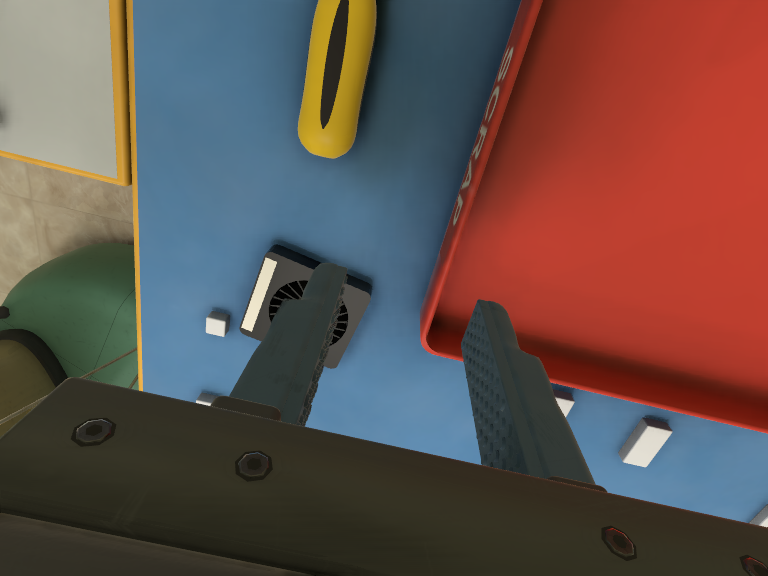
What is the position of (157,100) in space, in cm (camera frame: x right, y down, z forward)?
(-10.3, -8.5, 19.6)

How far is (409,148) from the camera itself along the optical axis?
0.199 metres

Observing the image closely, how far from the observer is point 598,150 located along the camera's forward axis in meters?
0.191

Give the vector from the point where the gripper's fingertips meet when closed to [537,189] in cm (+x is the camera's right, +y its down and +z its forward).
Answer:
(6.3, -5.2, 4.8)

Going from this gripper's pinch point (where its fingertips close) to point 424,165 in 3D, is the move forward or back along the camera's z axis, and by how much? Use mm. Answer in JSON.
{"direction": "forward", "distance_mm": 50}

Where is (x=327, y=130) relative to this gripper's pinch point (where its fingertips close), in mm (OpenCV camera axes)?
(-31, -70, 22)

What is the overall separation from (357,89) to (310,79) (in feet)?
0.061

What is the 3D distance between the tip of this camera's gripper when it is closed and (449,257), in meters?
0.048

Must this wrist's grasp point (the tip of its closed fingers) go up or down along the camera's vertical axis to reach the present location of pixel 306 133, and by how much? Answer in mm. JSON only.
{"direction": "up", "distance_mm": 70}

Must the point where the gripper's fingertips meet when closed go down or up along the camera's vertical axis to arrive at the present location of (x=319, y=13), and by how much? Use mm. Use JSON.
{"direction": "up", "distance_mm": 108}

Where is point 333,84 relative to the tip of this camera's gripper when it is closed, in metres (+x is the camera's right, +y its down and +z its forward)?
(-0.027, -0.085, 0.015)

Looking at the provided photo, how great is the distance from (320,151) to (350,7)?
53mm

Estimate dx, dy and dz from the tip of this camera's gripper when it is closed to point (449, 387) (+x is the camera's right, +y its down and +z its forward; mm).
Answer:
(32, 53, 108)

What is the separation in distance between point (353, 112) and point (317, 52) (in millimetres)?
25

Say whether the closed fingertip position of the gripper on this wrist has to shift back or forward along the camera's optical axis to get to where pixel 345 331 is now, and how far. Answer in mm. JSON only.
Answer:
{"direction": "forward", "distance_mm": 81}

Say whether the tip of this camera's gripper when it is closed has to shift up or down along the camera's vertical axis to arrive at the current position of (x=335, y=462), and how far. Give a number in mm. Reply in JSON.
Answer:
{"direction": "down", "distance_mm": 17}

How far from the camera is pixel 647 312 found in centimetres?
22.5

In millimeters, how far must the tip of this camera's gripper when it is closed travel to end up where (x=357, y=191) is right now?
81

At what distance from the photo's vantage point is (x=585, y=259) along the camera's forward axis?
0.703ft

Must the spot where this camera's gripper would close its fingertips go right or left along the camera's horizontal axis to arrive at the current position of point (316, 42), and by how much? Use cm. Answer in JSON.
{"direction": "left", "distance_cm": 3.3}
